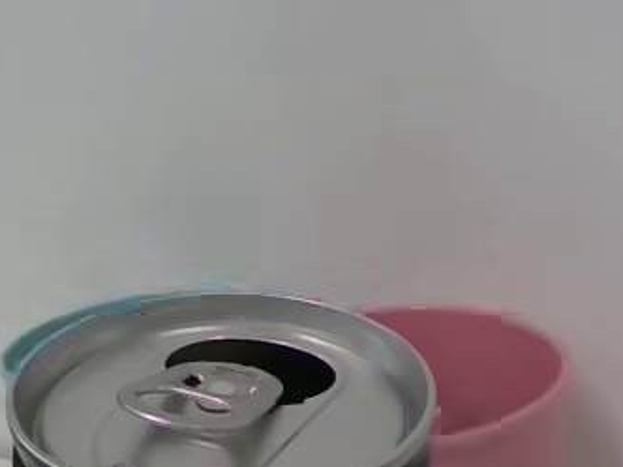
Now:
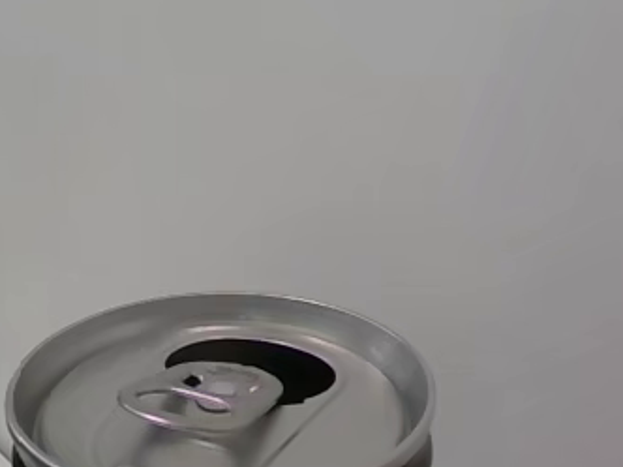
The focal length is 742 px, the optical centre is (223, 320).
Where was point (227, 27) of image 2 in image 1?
[68, 1]
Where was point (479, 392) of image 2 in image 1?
[270, 198]
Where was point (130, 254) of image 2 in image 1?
[15, 195]
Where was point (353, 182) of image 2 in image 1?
[170, 86]
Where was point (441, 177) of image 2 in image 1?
[222, 66]
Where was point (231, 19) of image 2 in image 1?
out of view
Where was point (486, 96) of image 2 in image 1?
[237, 9]
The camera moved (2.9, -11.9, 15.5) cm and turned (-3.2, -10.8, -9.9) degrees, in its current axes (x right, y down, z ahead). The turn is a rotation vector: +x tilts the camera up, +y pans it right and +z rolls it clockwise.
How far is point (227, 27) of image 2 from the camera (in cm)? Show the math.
In image 1: (68, 1)
Lens distortion: small
With the camera's turn undone = (68, 1) rotated by (3.2, 10.8, 9.9) degrees = (268, -55)
Parallax in y = -55 − 27 = -82 px
Pixels from centre = -55 − 320 = -375 px
Depth = (focal length × move down − pixels from centre × move ahead) ÷ parallax = (742 × (-11.9) − (-375) × 15.5) ÷ (-82) = (-8829.8 − (-5812.5)) ÷ (-82) = -3017.3 ÷ (-82) = 36.8 cm
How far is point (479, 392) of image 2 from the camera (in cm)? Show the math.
In image 1: (270, 198)
Lens distortion: small
With the camera's turn undone = (270, 198) rotated by (3.2, 10.8, 9.9) degrees = (440, 173)
Parallax in y = 173 − 392 = -219 px
Pixels from centre = 173 − 320 = -147 px
Depth = (focal length × move down − pixels from centre × move ahead) ÷ parallax = (742 × (-11.9) − (-147) × 15.5) ÷ (-219) = (-8829.8 − (-2278.5)) ÷ (-219) = -6551.3 ÷ (-219) = 29.9 cm
